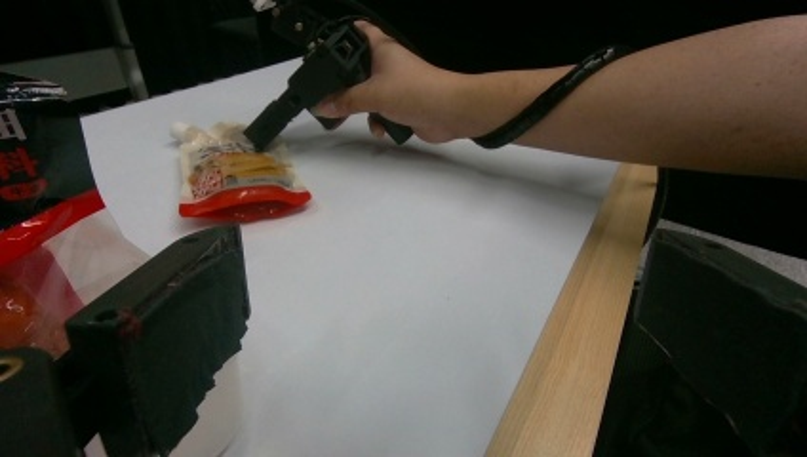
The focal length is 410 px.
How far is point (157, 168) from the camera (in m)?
0.35
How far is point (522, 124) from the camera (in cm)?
30.4
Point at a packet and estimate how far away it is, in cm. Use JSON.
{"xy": [242, 185], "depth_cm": 30.4}
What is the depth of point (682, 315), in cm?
7.9
